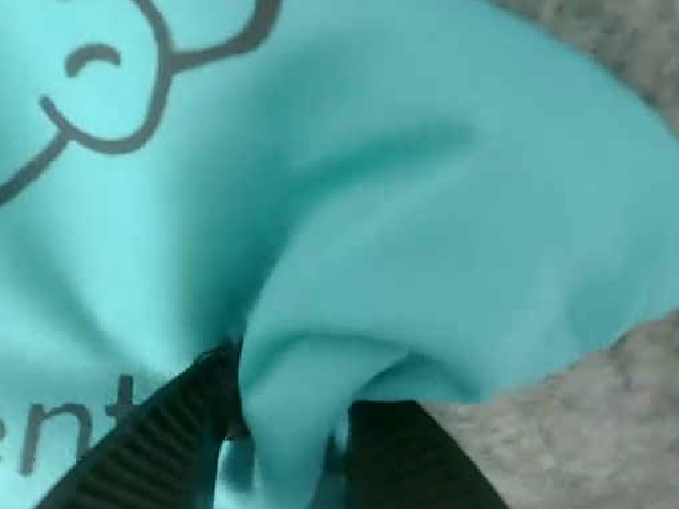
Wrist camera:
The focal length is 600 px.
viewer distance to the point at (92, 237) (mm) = 110
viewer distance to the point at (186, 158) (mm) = 101
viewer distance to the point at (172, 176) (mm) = 102
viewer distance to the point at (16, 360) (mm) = 120
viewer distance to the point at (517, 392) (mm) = 120
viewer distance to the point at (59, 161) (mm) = 104
